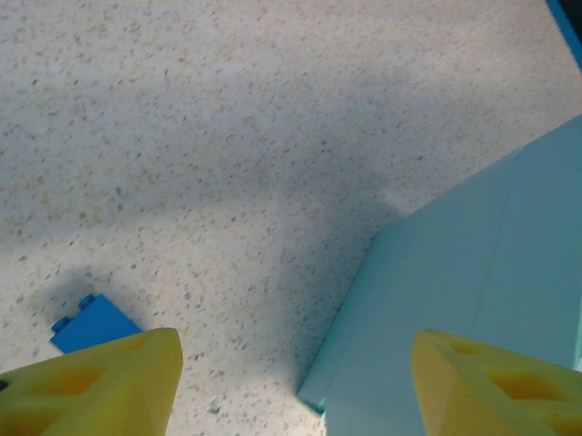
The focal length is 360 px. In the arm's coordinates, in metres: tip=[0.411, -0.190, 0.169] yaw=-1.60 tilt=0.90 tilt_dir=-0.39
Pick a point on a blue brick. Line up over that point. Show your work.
Blue brick: pixel (100, 322)
Going straight down, the gripper lands at: (199, 344)
Gap right in the picture: about -0.057 m
Gap up in the picture: about 0.009 m
Picture right, in the arm's axes = (cos(yaw), sin(yaw)) = (cos(-1.60), sin(-1.60)) = (-0.029, -1.000)
Picture up, in the arm's axes = (-sin(yaw), cos(yaw)) = (1.000, -0.029)
Move = gap right * picture right + gap up * picture up = -0.057 * (-0.029, -1.000) + 0.009 * (1.000, -0.029) = (0.011, 0.057) m
Goal = tip + move = (0.411, -0.190) + (0.011, 0.057) = (0.422, -0.133) m
Length of the move = sqrt(0.011^2 + 0.057^2) = 0.058 m
Lined up before moving (within 0.02 m)? 0.058 >= 0.02, so no
